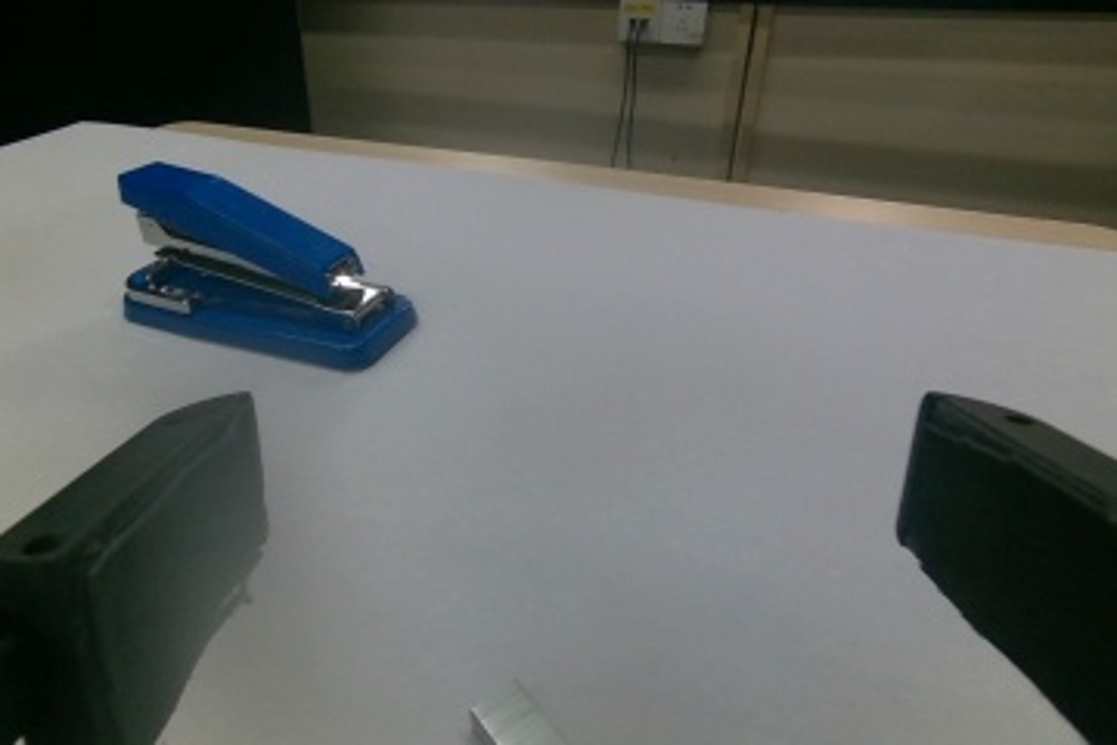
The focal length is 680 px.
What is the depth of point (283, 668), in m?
0.16
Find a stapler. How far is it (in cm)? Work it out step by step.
Location: (255, 287)
Edges: (243, 345), (277, 210)
Size in pixels = sqrt((277 - 243)**2 + (345 - 210)**2) = 139 px
True size ~ 5.8 cm
Depth = focal length * true size / size in pixels = 680 * 5.8 / 139 = 28.4 cm
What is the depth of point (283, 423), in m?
0.24
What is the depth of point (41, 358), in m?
0.28
